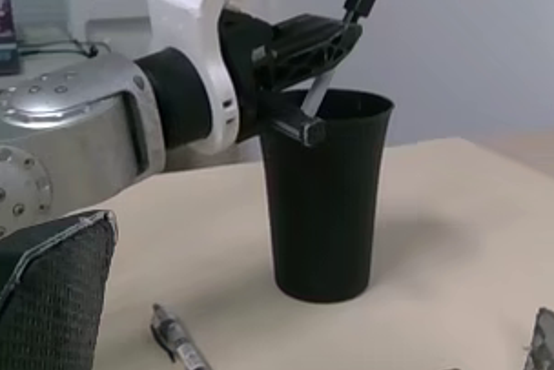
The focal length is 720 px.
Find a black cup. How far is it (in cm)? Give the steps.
Position in the image: (323, 186)
Opposite edges: (267, 187), (375, 202)
Span in the image = √((375 - 267)² + (202 - 187)²) = 109 px
True span ≈ 6.6 cm
Distance = focal length · true span / span in the image = 720 · 6.6 / 109 = 43.6 cm
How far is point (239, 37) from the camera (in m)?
0.333
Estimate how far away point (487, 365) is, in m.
0.374
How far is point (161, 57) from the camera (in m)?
0.329
